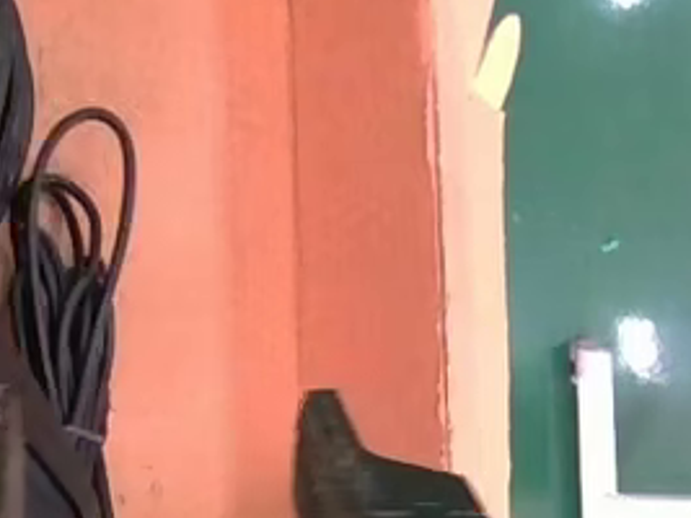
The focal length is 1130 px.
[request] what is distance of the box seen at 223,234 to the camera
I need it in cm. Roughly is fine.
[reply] From the look of it, the box seen at 223,234 is 33 cm from the camera.
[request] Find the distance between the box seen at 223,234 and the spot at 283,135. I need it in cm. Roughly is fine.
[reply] The box seen at 223,234 and the spot at 283,135 are 4 cm apart.
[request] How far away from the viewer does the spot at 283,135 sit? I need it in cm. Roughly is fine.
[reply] Looking through the camera, the spot at 283,135 is about 35 cm away.
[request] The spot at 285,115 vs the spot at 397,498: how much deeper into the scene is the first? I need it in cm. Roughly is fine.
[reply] The depth offset of the spot at 285,115 relative to the spot at 397,498 is 23 cm.
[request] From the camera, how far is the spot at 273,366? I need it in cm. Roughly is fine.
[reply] The spot at 273,366 lies at roughly 34 cm from the camera.
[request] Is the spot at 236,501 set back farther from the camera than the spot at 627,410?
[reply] no
